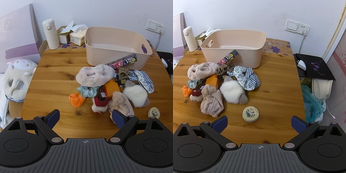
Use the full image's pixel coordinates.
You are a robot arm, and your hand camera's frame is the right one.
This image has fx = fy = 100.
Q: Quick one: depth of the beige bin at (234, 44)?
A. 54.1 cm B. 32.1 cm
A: A. 54.1 cm
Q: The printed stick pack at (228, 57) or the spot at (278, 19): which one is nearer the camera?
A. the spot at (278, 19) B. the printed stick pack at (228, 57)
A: B. the printed stick pack at (228, 57)
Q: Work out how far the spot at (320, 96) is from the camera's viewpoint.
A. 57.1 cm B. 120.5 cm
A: A. 57.1 cm
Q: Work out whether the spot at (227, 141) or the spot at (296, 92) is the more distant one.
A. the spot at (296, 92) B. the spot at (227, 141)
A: A. the spot at (296, 92)
